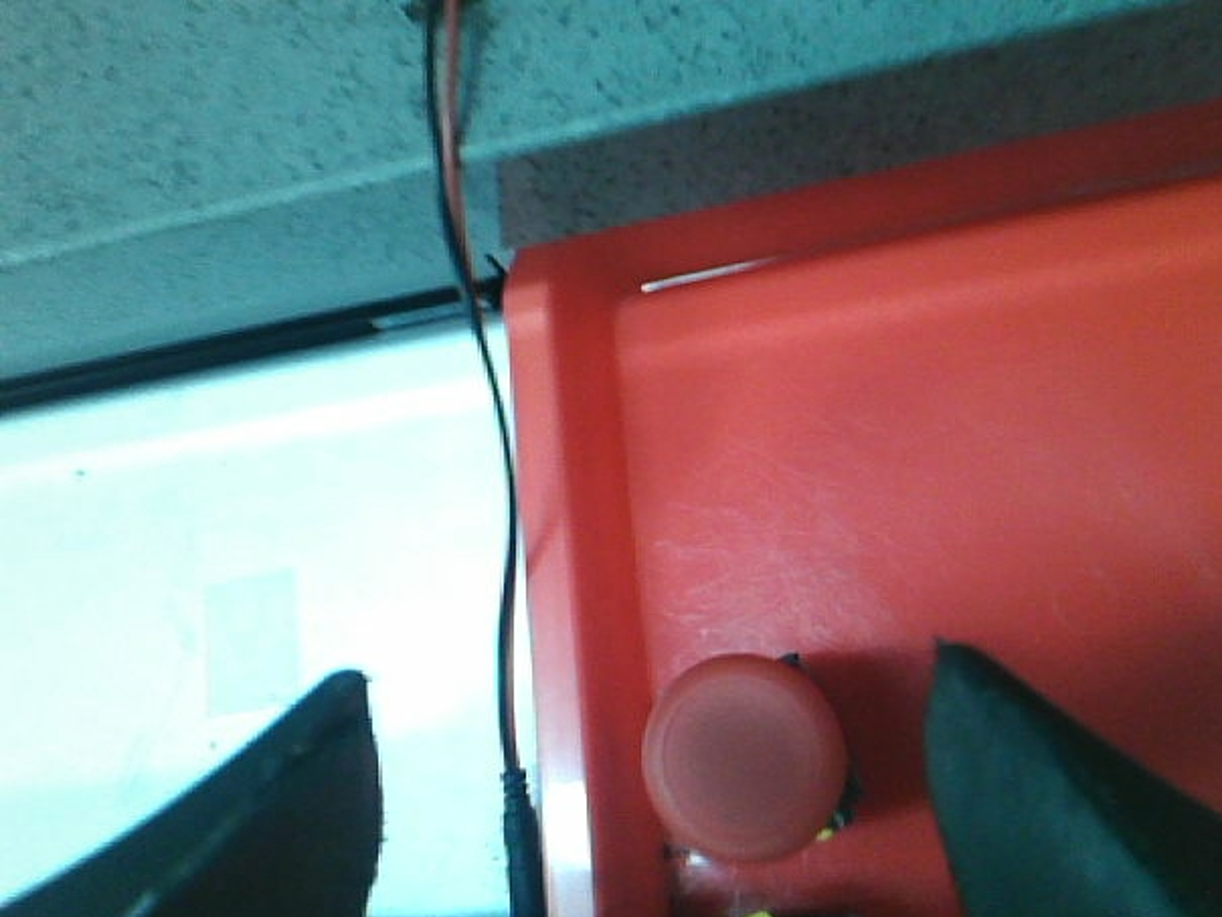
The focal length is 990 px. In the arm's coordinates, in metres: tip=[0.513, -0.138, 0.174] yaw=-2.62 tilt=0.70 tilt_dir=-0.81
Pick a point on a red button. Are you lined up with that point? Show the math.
Red button: pixel (741, 754)
Spot straight below the gripper: (744, 754)
Error right in the image ~ 0.000 m
Error up in the image ~ 0.000 m
Image right, in the arm's axes = (cos(yaw), sin(yaw)) = (cos(-2.62), sin(-2.62)) = (-0.867, -0.498)
Image up, in the arm's axes = (-sin(yaw), cos(yaw)) = (0.498, -0.867)
Move = error right * image right + error up * image up = 0.000 * (-0.867, -0.498) + 0.000 * (0.498, -0.867) = (0.000, 0.000) m
Goal = tip + move = (0.513, -0.138) + (0.000, 0.000) = (0.513, -0.138) m
Distance to move = sqrt(0.000**2 + 0.000**2) = 0.000 m
Lined up (within 0.02 m)? 0.000 < 0.02, so yes
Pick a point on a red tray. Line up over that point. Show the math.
Red tray: pixel (972, 426)
Spot straight below the gripper: (744, 754)
Error right in the image ~ 0.056 m
Error up in the image ~ 0.084 m
Image right, in the arm's axes = (cos(yaw), sin(yaw)) = (cos(-2.62), sin(-2.62)) = (-0.867, -0.498)
Image up, in the arm's axes = (-sin(yaw), cos(yaw)) = (0.498, -0.867)
Move = error right * image right + error up * image up = 0.056 * (-0.867, -0.498) + 0.084 * (0.498, -0.867) = (-0.007, -0.101) m
Goal = tip + move = (0.513, -0.138) + (-0.007, -0.101) = (0.506, -0.239) m
Distance to move = sqrt((-0.007)**2 + (-0.101)**2) = 0.101 m
Lined up before the move (within 0.02 m)? 0.101 >= 0.02, so no
